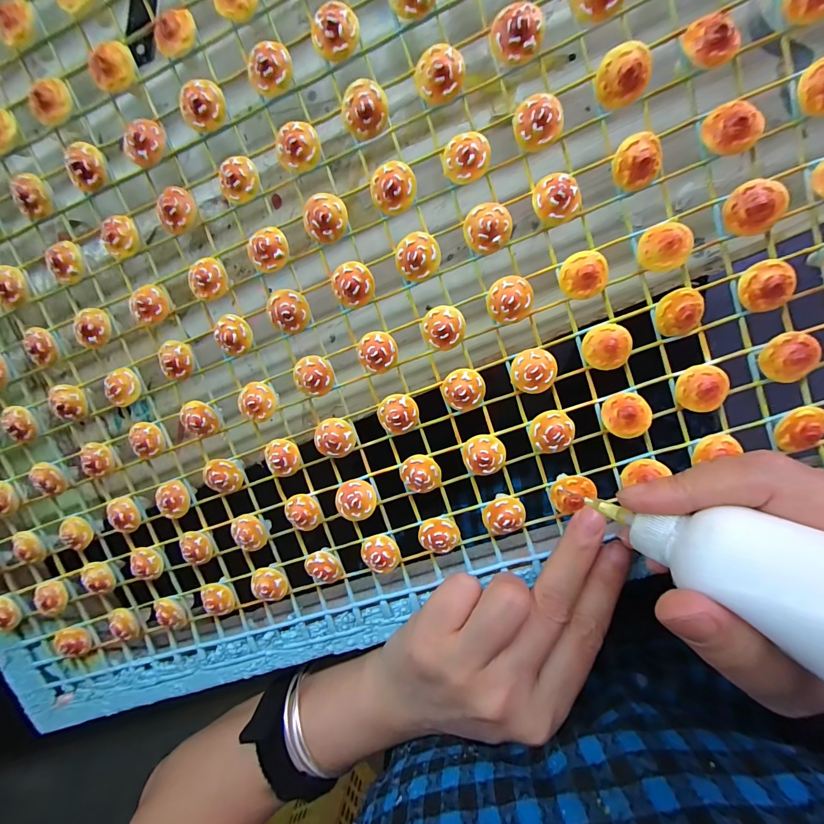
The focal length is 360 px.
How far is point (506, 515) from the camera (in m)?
0.169
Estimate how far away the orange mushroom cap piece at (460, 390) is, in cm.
16.9
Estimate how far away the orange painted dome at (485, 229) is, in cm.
15.6
